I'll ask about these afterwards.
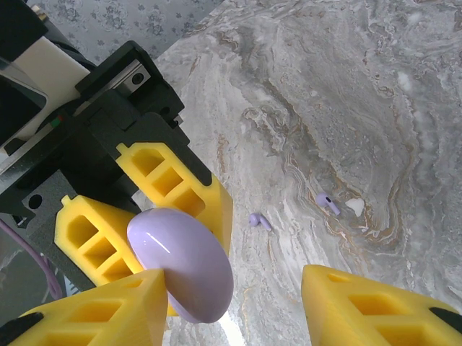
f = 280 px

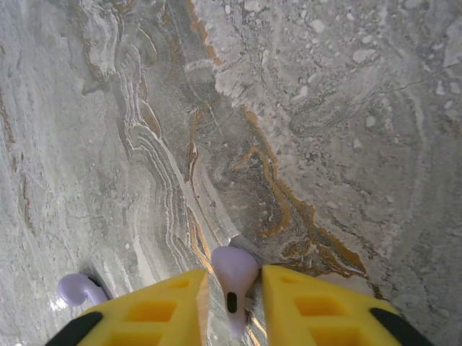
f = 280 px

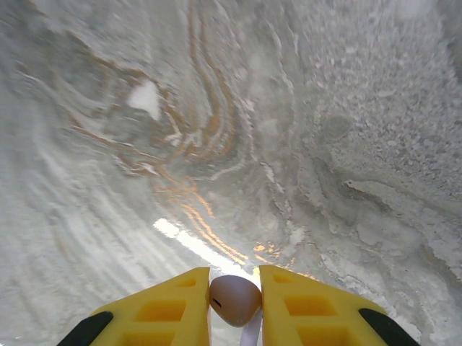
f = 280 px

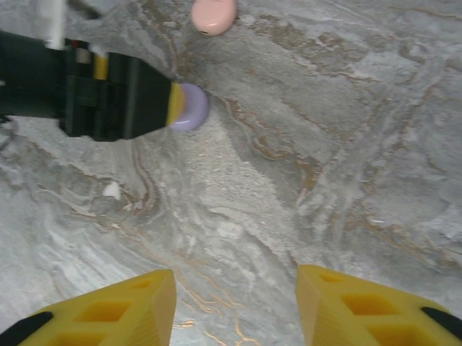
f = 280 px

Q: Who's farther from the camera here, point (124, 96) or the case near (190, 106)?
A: The case near (190, 106).
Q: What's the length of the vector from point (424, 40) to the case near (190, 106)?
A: 22.3 centimeters.
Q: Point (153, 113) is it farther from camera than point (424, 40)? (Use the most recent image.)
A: No.
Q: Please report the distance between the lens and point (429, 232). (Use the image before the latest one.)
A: 11.4 centimeters.
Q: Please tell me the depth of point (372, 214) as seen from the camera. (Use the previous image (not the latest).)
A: 12.0 centimeters.
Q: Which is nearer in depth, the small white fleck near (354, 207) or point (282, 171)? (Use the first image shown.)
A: The small white fleck near (354, 207).
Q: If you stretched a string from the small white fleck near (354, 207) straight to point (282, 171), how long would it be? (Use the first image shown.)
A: 10.1 centimeters.
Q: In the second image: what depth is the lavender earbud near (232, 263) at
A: 9.3 centimeters.
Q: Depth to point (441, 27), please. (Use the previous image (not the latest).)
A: 10.6 centimeters.
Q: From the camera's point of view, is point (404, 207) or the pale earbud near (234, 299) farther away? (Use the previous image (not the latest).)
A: Point (404, 207).
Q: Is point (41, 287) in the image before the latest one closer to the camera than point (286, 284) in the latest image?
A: Yes.
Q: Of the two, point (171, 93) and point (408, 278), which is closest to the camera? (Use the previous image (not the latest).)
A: Point (408, 278).
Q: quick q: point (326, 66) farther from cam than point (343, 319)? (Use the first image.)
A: Yes.
